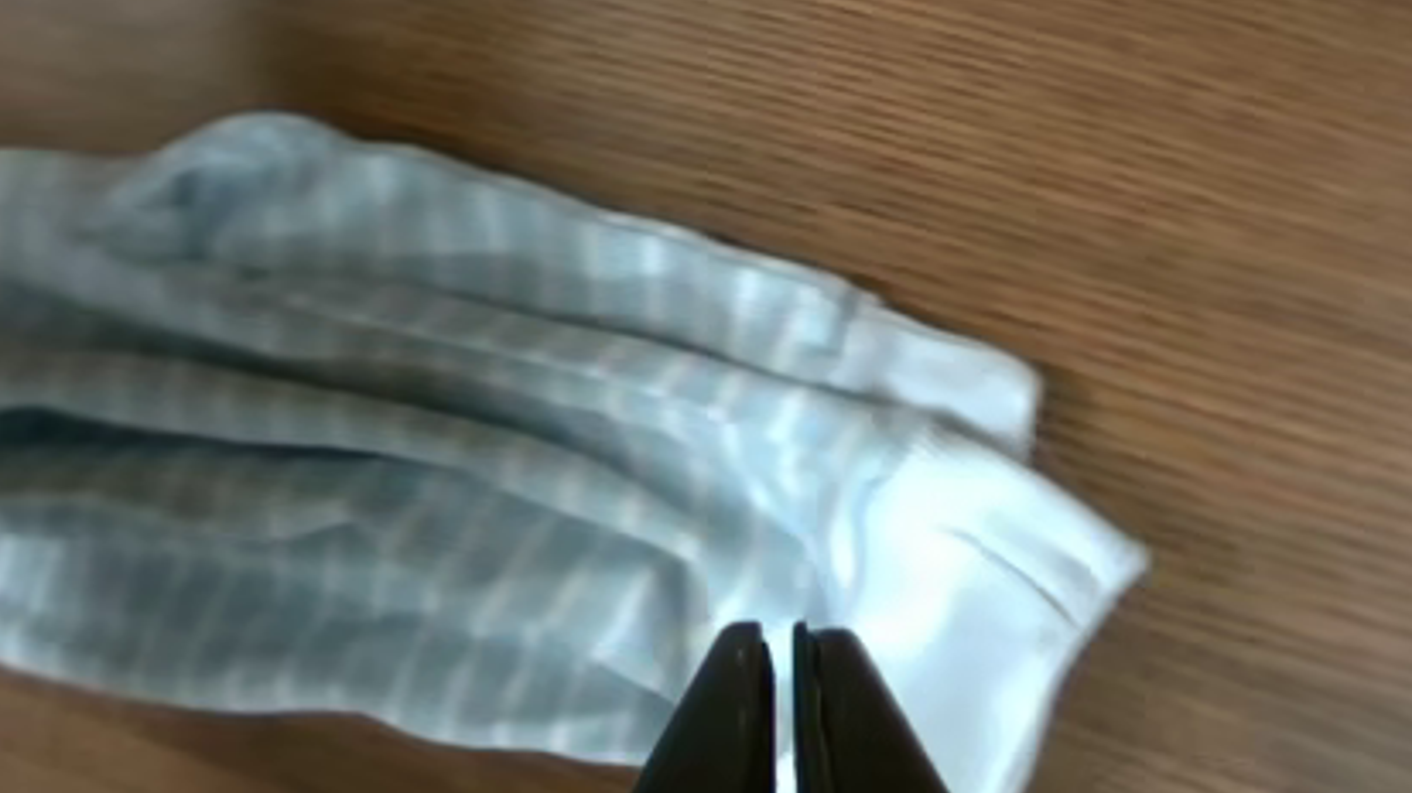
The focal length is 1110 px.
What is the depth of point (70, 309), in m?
0.196
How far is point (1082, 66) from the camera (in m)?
0.171
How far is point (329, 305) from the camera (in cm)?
18.8
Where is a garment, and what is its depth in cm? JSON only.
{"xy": [258, 422], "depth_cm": 18.7}
